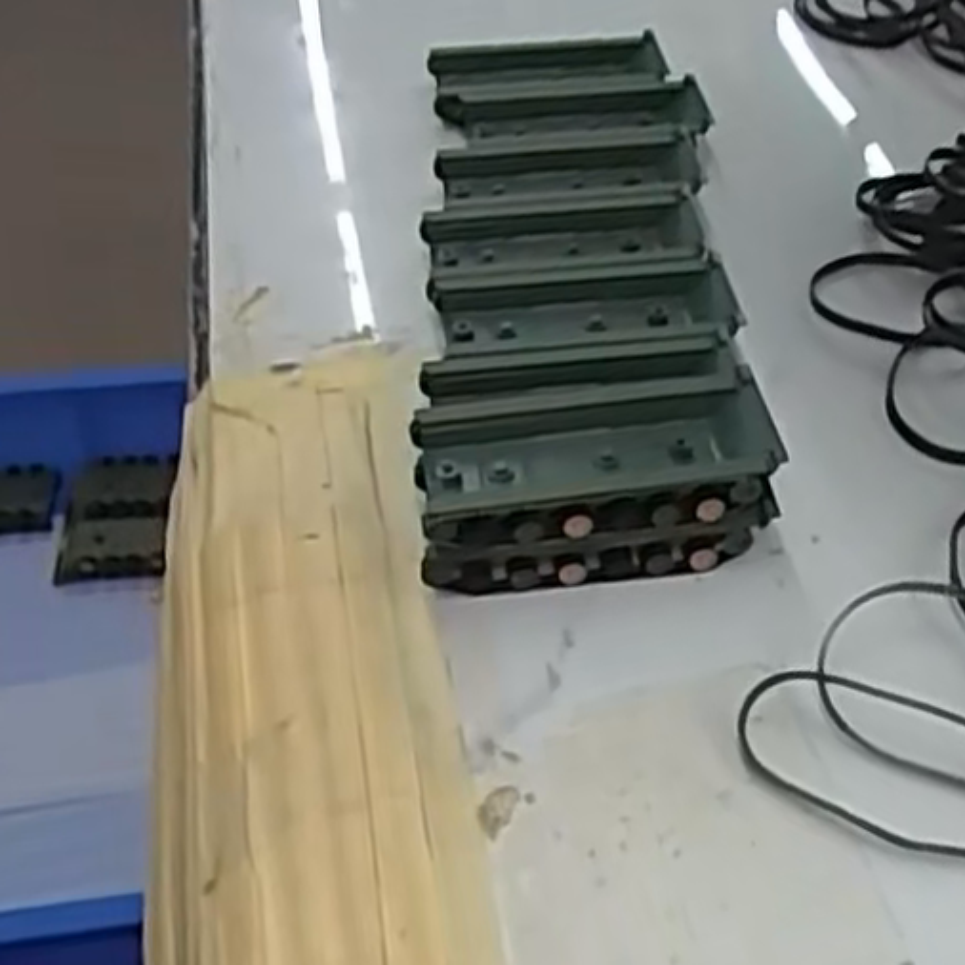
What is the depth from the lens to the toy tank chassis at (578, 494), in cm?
38.7
